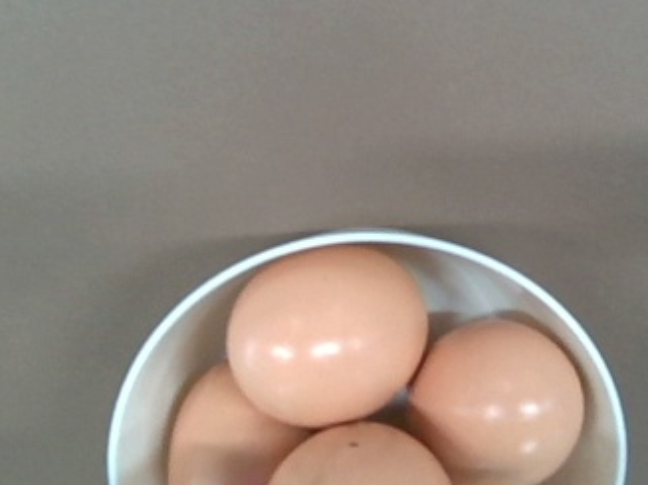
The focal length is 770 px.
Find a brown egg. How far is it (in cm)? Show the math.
Pixel: (498, 392)
Edge pixels: (442, 337), (553, 471)
Apparent span = √((553 - 442)² + (471 - 337)²) = 174 px
Physical span ≈ 3.9 cm
Depth = focal length × physical span / apparent span = 770 × 3.9 / 174 = 17.3 cm
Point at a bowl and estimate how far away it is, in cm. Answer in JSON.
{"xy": [466, 284], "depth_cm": 18.8}
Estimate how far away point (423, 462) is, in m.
0.159
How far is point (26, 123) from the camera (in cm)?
19.3
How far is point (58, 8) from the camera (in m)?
0.185
